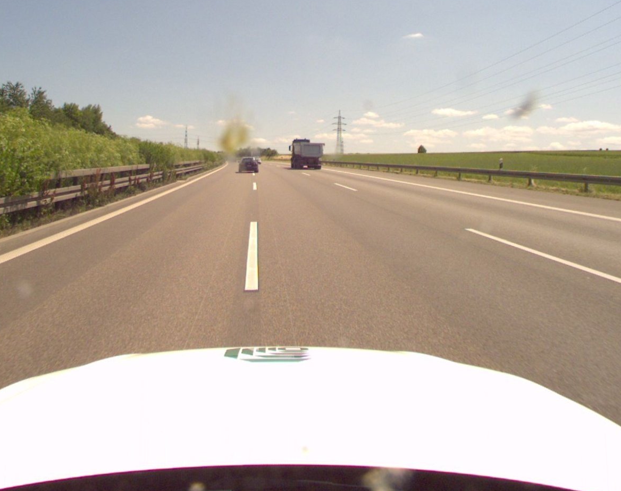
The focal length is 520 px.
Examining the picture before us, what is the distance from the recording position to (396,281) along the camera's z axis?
21.8ft

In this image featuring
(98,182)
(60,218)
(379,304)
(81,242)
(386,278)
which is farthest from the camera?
(98,182)

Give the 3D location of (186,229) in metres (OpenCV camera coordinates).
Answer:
(-2.79, -0.37, 11.24)

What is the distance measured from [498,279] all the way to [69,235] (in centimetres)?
804

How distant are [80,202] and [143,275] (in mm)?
7670

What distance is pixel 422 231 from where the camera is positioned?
1090 cm

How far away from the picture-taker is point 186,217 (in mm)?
13380

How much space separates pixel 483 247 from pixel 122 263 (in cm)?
585

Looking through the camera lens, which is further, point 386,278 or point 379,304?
point 386,278

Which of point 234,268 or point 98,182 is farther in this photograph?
point 98,182

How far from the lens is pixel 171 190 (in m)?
23.8

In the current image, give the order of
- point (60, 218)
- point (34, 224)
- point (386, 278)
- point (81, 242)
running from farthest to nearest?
point (60, 218)
point (34, 224)
point (81, 242)
point (386, 278)

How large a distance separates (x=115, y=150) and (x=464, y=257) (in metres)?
14.7

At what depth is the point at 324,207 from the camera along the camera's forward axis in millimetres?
15779

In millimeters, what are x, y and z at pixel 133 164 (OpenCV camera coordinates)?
(-7633, -3366, 21121)

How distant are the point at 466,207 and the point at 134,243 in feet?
32.9

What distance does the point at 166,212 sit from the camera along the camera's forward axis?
47.6ft

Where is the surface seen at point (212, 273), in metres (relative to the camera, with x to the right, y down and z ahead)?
(-1.34, 0.35, 6.98)

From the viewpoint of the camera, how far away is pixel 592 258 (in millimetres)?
8207

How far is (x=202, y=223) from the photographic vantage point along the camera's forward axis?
12127mm

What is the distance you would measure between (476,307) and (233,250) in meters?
4.31

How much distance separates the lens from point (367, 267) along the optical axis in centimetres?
738

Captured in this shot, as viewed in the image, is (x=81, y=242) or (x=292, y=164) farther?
(x=292, y=164)
